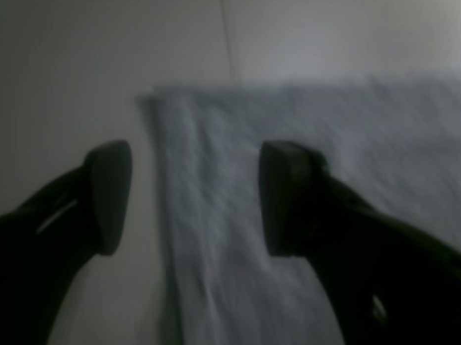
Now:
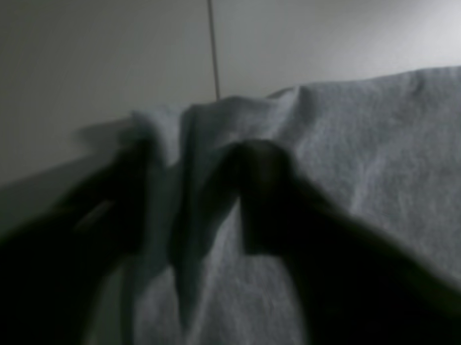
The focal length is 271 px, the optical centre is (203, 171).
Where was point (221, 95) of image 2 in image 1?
[236, 86]
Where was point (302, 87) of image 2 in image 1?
[286, 86]
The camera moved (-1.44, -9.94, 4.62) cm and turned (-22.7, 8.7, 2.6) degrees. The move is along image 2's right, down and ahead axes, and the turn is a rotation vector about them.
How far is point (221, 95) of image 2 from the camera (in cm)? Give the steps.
Match in image 1: (236, 86)
Lens distortion: small
Corrected for the turn = (236, 86) rotated by (22.7, -8.7, -2.6) degrees = (189, -57)
Shift in y = -57 - 95 = -152 px
Pixels from centre = -57 - 171 = -228 px
Depth = (focal length × move down - pixels from centre × move ahead) / shift = (271 × (-9.94) - (-228) × 4.62) / (-152) = (-2693.74 - (-1053.36)) / (-152) = -1640.38 / (-152) = 10.8 cm
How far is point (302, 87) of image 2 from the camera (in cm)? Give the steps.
Match in image 1: (286, 86)
Lens distortion: small
Corrected for the turn = (286, 86) rotated by (22.7, -8.7, -2.6) degrees = (249, -55)
Shift in y = -55 - 87 = -142 px
Pixels from centre = -55 - 171 = -226 px
Depth = (focal length × move down - pixels from centre × move ahead) / shift = (271 × (-9.94) - (-226) × 4.62) / (-142) = (-2693.74 - (-1044.12)) / (-142) = -1649.62 / (-142) = 11.6 cm
